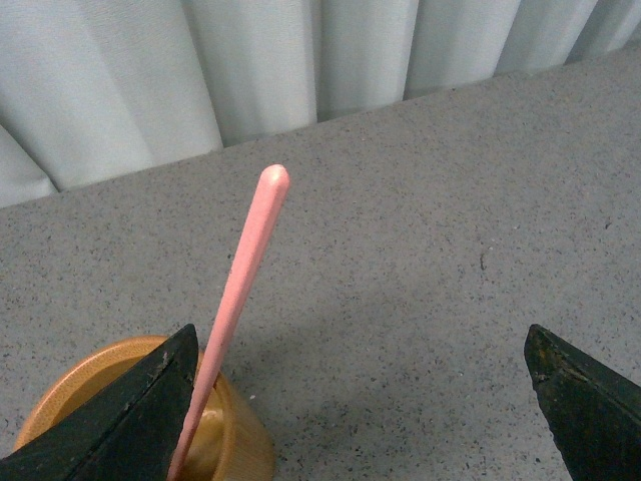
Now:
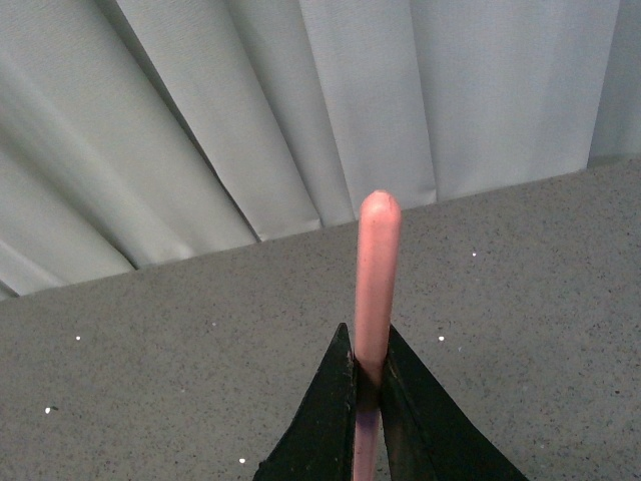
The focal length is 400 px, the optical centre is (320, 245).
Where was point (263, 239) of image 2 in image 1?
out of view
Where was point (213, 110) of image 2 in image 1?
out of view
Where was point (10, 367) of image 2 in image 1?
out of view
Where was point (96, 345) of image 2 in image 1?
out of view
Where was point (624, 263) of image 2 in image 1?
[218, 250]
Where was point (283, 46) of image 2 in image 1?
out of view
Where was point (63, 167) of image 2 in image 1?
out of view
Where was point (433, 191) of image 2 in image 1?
[39, 181]
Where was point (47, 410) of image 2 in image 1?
out of view
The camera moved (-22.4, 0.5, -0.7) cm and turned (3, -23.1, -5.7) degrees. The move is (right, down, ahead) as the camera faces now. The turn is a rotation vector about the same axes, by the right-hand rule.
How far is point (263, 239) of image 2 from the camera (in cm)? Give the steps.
Same point in image 1: out of view, so can't triangulate
Depth ≈ 50.2 cm
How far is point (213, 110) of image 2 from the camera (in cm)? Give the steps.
Same point in image 1: out of view, so can't triangulate
Depth ≈ 34.6 cm
